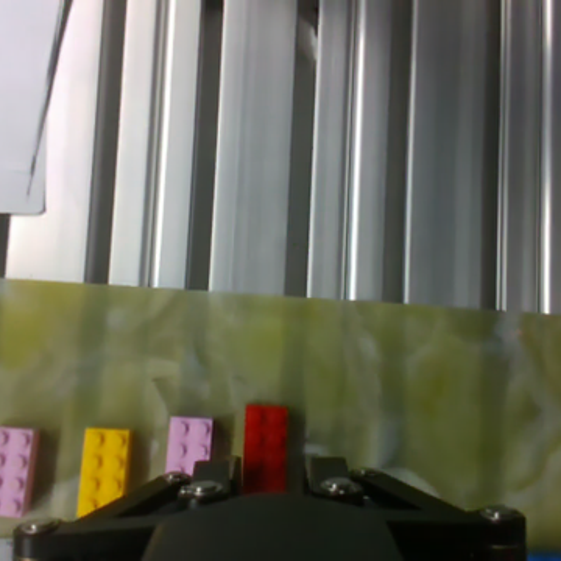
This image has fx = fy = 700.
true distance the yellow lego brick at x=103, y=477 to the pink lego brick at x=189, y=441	3.3 cm
